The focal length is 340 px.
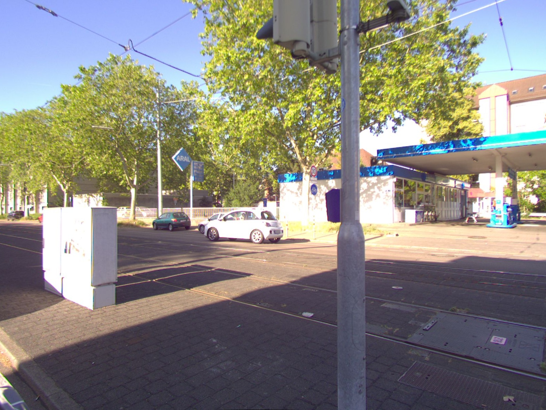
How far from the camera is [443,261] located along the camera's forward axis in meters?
9.22

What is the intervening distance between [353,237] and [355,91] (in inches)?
652

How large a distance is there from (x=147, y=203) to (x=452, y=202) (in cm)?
3936

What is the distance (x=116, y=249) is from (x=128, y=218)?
35.8 m

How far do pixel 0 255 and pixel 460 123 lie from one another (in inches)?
2159

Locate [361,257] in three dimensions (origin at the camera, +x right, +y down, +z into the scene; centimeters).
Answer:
(253, 146, 991)

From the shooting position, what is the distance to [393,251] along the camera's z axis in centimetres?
1241

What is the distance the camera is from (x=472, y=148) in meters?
20.0

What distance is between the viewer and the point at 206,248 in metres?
12.3

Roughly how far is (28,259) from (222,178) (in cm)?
4905

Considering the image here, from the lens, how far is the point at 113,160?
111 ft

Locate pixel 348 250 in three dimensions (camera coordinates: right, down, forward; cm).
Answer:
(266, 158, 1218)

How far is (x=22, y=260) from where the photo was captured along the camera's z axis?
9.42m

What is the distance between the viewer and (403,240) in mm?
15973

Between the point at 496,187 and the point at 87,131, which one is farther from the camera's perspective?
the point at 496,187

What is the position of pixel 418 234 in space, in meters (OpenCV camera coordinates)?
(7.61, 1.49, 18.23)

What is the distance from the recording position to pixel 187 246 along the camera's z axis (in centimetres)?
1314

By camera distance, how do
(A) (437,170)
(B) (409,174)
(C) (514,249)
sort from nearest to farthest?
(C) (514,249) → (B) (409,174) → (A) (437,170)

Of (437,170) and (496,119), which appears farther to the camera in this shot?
(496,119)

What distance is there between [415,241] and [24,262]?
14943 millimetres

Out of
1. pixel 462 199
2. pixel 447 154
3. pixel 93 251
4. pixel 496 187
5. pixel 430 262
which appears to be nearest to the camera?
pixel 93 251

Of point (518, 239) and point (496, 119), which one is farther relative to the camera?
point (496, 119)

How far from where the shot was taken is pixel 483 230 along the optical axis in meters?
19.2
